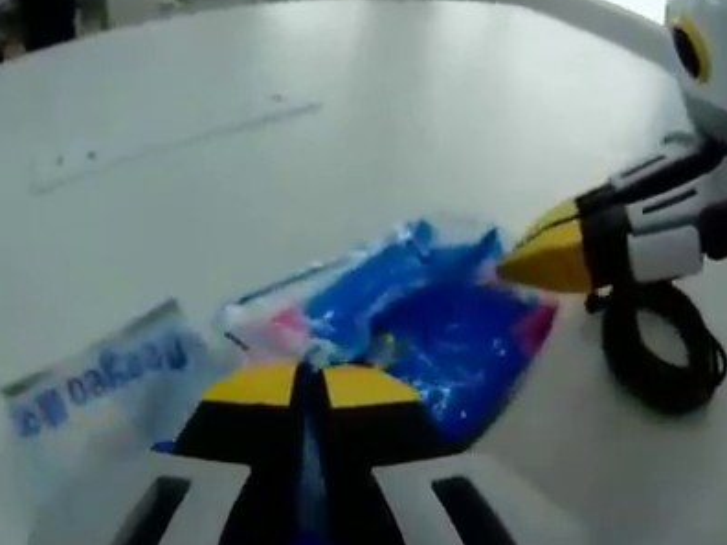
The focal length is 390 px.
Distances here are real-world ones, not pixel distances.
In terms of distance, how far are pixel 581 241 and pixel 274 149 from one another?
9.69 inches

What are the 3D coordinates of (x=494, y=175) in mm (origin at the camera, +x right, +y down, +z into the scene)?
(115, -79, 316)

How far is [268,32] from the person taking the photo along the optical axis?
0.579 metres

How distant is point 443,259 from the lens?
0.606ft

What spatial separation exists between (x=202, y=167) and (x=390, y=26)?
62.2 cm

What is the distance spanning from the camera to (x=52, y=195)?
0.751 ft

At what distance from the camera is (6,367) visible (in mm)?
137

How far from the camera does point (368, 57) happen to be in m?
0.505

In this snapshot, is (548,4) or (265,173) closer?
(265,173)

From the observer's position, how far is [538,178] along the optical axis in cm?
32.2

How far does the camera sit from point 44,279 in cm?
18.0

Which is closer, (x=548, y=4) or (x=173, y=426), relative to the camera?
(x=173, y=426)

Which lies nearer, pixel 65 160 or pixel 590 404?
pixel 590 404

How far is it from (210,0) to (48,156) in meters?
2.096

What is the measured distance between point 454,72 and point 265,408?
54.8 cm

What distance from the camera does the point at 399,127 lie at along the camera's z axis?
0.356 meters

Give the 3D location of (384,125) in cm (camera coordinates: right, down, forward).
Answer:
(2.3, -13.9, 35.5)

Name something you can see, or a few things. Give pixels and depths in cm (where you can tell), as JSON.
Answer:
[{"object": "white table", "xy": [254, 153], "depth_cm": 29.6}, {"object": "coiled black cable", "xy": [661, 345]}, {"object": "clear labelled bag", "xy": [116, 382]}, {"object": "blue plastic packet", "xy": [428, 318], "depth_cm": 16.3}]
